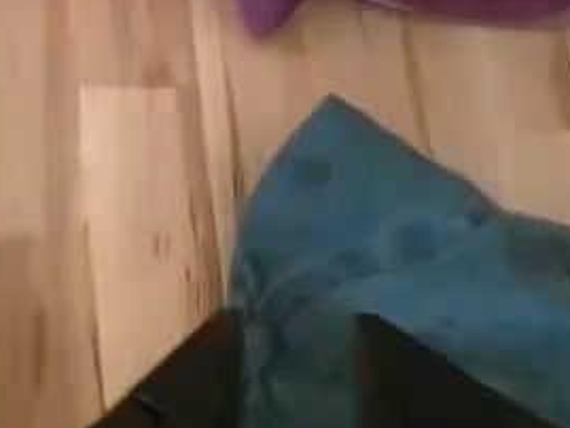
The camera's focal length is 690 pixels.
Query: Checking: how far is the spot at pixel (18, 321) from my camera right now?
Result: 21.8 centimetres
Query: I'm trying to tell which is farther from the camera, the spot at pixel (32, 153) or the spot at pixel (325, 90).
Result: the spot at pixel (325, 90)
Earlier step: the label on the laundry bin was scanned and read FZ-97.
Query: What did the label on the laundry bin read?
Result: FZ-97
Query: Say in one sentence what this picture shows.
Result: The picture shows a dark gripper over a spotted blue-green cloth on a wooden surface, with part of a purple item at the top.
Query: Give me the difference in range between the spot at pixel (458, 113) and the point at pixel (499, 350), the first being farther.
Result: 8.0 centimetres
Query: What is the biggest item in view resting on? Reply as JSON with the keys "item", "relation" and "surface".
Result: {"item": "blue-green cloth", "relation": "on", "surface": "wooden surface"}
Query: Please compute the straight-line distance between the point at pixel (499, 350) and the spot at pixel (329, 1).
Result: 15.4 centimetres
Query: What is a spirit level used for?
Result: It is used to check whether a surface is perfectly horizontal or vertical.
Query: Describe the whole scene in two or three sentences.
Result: A blue-green cloth with darker spots lies on a light wooden surface made of planks. Part of something purple shows at the top edge. Two dark, blurry gripper fingers reach in from the bottom.
